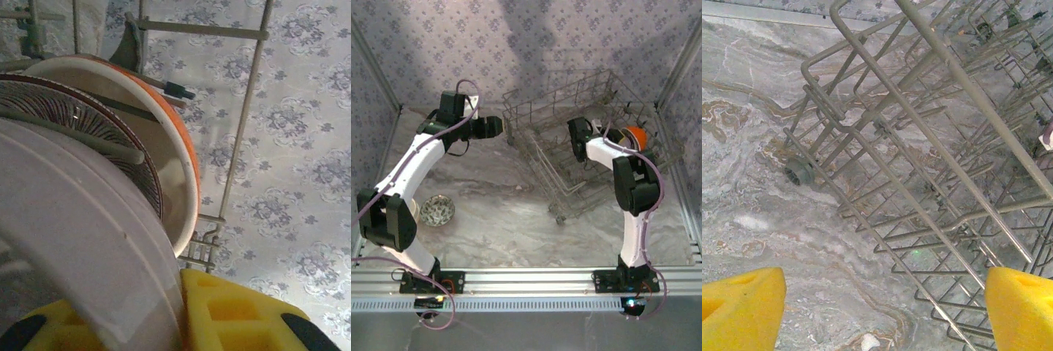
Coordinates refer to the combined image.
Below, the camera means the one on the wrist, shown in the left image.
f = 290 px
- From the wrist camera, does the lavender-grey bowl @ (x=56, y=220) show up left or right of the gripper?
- left
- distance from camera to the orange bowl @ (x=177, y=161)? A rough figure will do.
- 5 inches
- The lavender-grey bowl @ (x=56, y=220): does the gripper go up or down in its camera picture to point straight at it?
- up
